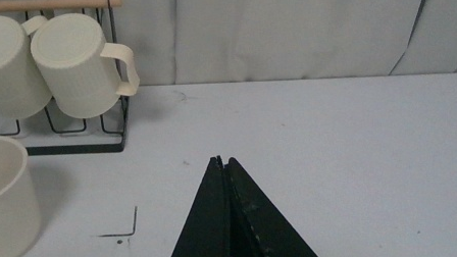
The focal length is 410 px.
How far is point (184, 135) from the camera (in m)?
0.533
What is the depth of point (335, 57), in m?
0.610
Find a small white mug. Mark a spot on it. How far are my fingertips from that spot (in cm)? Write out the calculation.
Where the fingertips would meet: at (205, 165), depth: about 10.0 cm
Small white mug: at (74, 58), depth: about 40.4 cm
Forward = object depth - fingertip depth = 40.4 - 10.0 = 30.4 cm
Right of the fingertips: about -10.6 cm
Down from the fingertips: about -3.8 cm
Straight-line distance = sqrt(forward^2 + right^2 + down^2) = sqrt(30.4^2 + (-10.6)^2 + (-3.8)^2) = 32.4 cm
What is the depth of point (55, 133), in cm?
52.9
